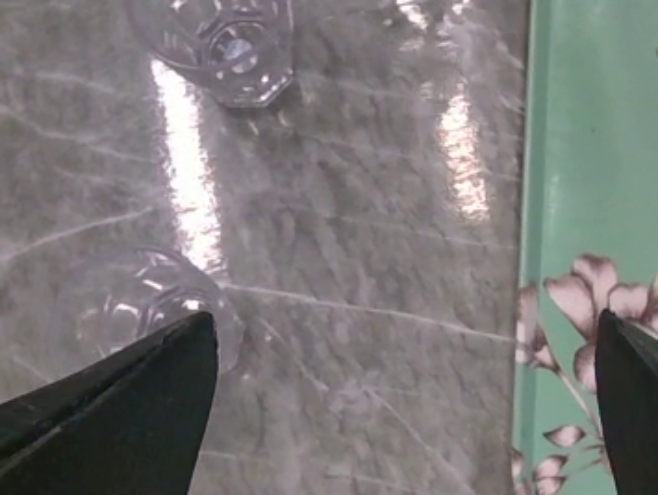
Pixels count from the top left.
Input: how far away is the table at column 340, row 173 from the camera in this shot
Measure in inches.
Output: 13.7 in
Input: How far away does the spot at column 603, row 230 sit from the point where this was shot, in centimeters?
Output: 32.4 cm
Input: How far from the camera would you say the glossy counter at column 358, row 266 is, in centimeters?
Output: 34.1 cm
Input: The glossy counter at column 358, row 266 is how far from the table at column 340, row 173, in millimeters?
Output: 45 mm
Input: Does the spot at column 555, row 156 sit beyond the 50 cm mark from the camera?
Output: No
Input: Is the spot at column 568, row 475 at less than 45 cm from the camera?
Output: Yes
